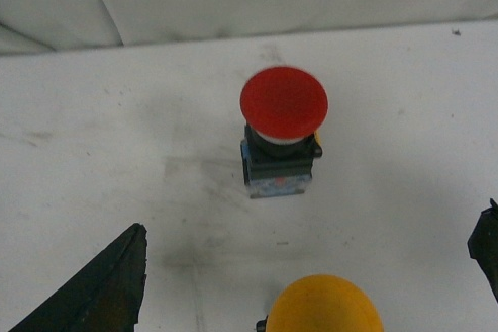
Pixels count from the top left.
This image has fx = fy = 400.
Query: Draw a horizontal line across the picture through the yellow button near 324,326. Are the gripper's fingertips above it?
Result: Yes.
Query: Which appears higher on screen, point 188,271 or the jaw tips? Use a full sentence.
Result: The jaw tips are higher in the image.
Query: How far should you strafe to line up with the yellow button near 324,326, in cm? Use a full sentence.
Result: Relative to the jaws, the side-to-side position of the yellow button near 324,326 is 1.1cm right.
